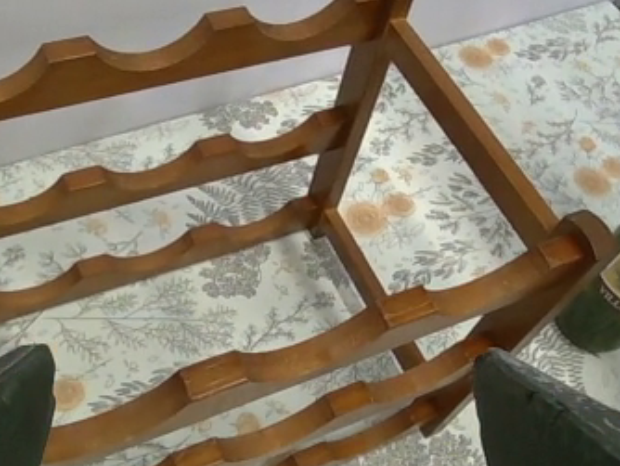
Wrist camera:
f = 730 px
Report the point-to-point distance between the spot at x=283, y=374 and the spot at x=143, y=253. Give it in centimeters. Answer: roughly 31.3 centimeters
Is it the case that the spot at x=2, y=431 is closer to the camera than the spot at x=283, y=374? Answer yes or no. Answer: yes
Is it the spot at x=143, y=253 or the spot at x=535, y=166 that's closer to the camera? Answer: The spot at x=143, y=253, I think.
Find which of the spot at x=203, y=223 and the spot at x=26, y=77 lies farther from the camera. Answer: I'd go with the spot at x=203, y=223.
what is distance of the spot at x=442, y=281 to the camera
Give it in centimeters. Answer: I'd estimate 67.5 centimeters.
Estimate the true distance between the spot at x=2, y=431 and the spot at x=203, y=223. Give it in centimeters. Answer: Around 54.9 centimeters, point to point.
